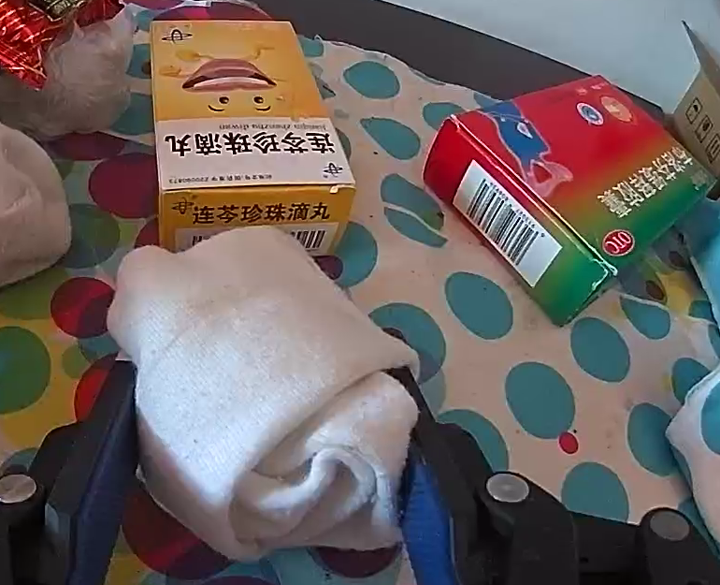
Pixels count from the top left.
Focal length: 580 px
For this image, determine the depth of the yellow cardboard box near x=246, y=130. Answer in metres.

0.152

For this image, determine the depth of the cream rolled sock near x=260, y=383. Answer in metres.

0.100

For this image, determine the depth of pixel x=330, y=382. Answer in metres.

0.101

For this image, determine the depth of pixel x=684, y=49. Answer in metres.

0.285

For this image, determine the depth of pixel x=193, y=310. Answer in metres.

0.110

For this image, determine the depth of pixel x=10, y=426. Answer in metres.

0.113

